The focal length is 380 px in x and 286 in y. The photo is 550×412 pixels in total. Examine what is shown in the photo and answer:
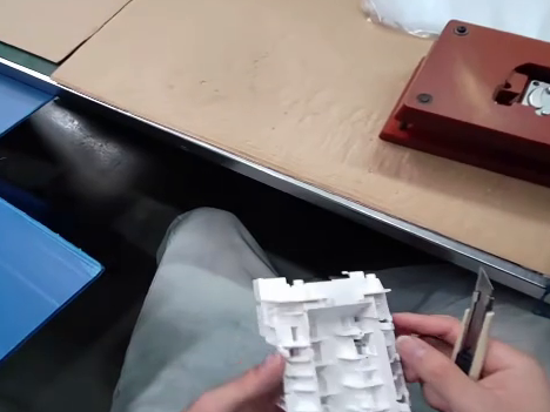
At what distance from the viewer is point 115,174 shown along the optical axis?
103.6 centimetres

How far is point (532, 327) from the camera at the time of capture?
1.310 feet

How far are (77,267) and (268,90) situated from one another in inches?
10.59

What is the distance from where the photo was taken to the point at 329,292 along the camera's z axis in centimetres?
22.6

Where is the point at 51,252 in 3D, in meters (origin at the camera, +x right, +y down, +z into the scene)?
(-0.186, 0.051, 0.298)

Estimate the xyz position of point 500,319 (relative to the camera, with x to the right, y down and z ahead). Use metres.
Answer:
(0.237, 0.161, 0.407)

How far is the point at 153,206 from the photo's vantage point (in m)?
1.002

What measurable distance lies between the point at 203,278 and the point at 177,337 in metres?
0.099

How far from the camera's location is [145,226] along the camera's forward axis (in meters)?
0.972

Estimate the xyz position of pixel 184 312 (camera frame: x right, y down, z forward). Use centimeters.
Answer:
(-10.6, 16.4, 41.9)

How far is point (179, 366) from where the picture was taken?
1.172 feet

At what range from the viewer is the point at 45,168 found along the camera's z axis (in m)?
1.052

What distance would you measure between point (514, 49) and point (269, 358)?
0.352 metres

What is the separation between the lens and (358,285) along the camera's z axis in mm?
238

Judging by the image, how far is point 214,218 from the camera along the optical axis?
570 mm

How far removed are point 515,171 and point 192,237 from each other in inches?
15.26
